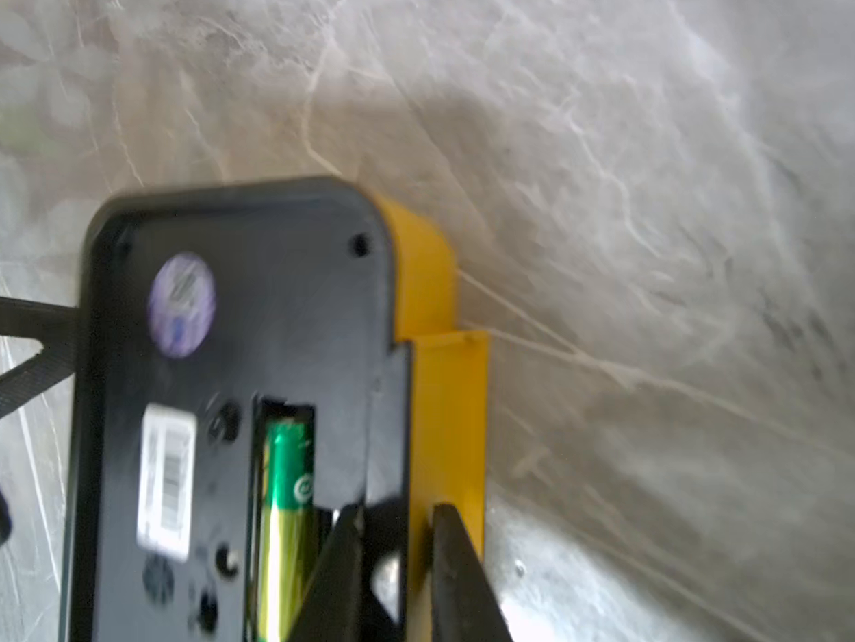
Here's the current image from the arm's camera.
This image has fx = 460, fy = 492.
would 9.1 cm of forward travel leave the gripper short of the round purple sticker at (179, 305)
No.
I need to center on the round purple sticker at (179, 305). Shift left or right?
Left.
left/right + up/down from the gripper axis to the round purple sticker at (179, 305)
Left: 5.6 cm, up: 2.6 cm.
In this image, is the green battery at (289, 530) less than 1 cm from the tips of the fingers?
No.
